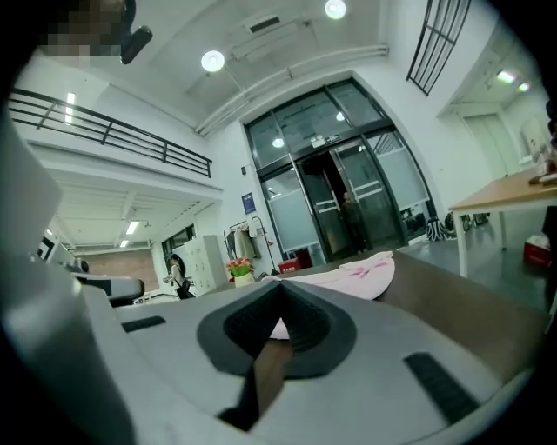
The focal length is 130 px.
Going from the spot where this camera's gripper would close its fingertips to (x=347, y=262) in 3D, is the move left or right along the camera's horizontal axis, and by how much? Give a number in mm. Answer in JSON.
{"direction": "right", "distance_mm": 365}

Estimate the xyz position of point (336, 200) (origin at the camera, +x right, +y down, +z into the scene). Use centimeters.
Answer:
(113.9, -35.2, 253.6)

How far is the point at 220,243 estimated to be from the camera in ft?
10.526

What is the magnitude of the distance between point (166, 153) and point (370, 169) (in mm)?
4332

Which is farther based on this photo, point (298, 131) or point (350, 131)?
point (298, 131)

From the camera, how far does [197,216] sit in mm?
3600

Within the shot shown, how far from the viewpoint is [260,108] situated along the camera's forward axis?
9.903 feet

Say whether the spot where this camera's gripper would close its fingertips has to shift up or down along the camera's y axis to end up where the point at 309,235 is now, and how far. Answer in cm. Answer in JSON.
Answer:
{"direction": "down", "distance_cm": 34.0}

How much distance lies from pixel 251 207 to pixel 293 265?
1552mm

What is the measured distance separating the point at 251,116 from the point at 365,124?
3.009m

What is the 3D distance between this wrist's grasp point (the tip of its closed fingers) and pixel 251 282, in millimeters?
774

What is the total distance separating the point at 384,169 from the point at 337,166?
1.003 m

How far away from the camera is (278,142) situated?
3119 millimetres

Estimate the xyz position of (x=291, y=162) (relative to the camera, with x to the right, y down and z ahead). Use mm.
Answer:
(246, -1259, 2835)

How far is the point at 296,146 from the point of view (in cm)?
293.2

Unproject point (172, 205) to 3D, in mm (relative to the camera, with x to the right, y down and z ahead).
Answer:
(-2991, -337, 3056)

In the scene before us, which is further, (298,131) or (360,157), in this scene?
(298,131)

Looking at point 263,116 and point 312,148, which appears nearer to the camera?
point 312,148

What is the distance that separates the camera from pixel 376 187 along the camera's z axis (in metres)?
2.242

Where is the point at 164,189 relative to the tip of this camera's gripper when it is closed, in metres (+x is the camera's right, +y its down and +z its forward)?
(-2.041, -0.546, 1.762)

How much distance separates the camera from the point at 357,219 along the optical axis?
7.779 feet

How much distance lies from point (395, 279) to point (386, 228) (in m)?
2.542

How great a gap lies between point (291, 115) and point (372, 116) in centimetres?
206.7

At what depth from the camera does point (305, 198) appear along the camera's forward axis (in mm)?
2730

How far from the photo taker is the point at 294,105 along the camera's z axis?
9.770 feet
